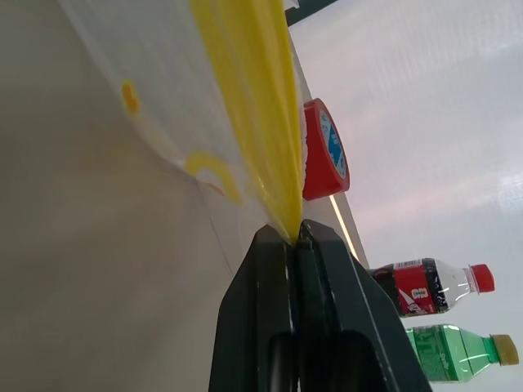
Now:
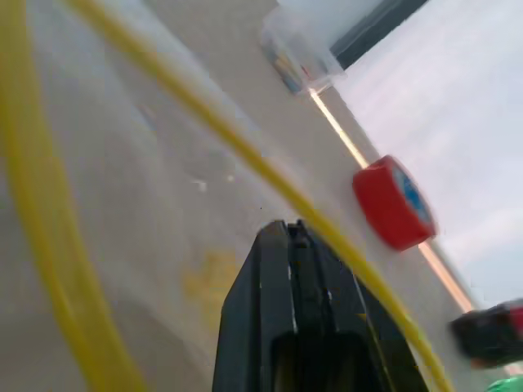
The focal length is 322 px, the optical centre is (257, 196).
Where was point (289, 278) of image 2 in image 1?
on the gripper
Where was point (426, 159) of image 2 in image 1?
[359, 130]
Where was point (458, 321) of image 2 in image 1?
hidden
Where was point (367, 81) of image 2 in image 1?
[322, 37]
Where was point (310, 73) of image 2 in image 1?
out of view
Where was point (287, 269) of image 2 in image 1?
on the gripper
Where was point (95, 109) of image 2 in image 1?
out of view
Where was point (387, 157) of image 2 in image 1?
[317, 100]
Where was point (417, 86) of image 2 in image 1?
[368, 54]
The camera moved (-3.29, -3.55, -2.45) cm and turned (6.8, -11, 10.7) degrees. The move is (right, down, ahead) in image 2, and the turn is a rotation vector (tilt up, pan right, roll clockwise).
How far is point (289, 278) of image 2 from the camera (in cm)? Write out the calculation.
Match in image 1: it moves with the camera, so can't triangulate
Depth ≈ 6.8 cm
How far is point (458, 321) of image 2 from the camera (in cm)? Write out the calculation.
Match in image 1: hidden, so can't triangulate
Depth ≈ 37.4 cm
